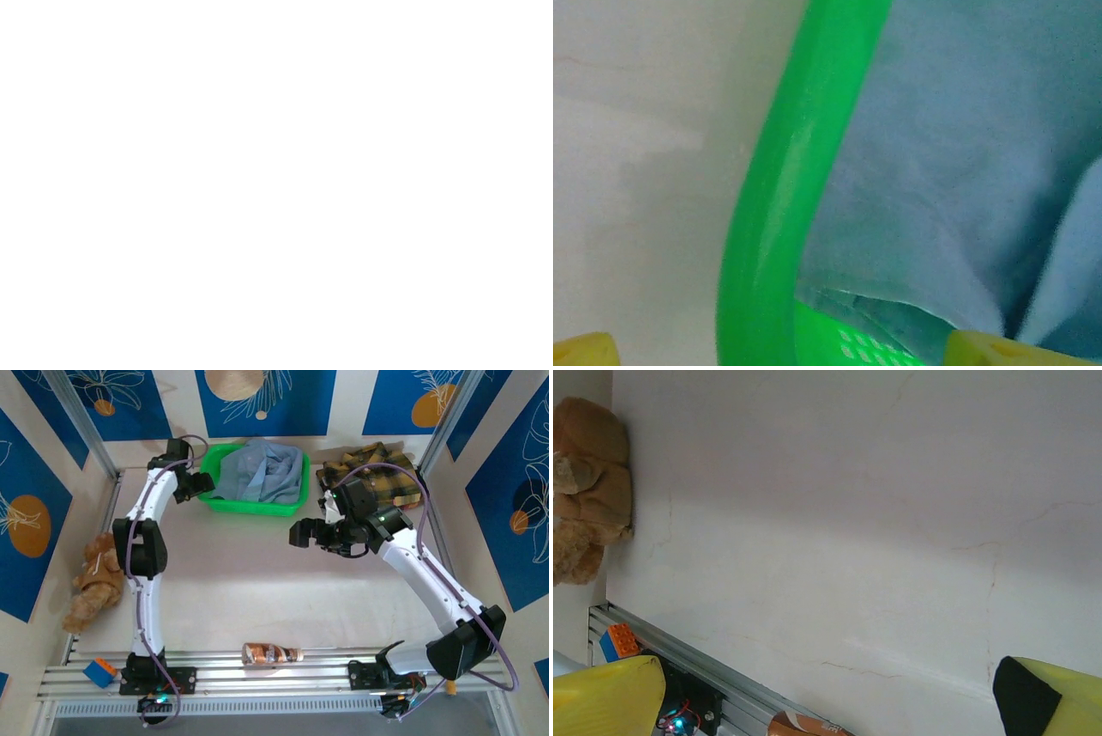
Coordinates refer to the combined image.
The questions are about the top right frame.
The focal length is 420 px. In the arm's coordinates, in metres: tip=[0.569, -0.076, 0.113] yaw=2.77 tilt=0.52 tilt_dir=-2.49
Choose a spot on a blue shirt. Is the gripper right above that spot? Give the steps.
Blue shirt: at (964, 133)
Spot straight below the gripper: (721, 279)
Gap right in the image ~ 0.105 m
Gap up in the image ~ 0.060 m
Image right, in the arm's axes = (cos(yaw), sin(yaw)) = (cos(2.77), sin(2.77)) = (-0.932, 0.363)
Image up, in the arm's axes = (-sin(yaw), cos(yaw)) = (-0.363, -0.932)
Move = gap right * image right + gap up * image up = 0.105 * (-0.932, 0.363) + 0.060 * (-0.363, -0.932) = (-0.120, -0.018) m
Target = tip + move = (0.569, -0.076) + (-0.120, -0.018) = (0.449, -0.094) m
Length of the move = sqrt((-0.120)**2 + (-0.018)**2) = 0.121 m
Lined up (within 0.02 m)? 0.121 >= 0.02, so no
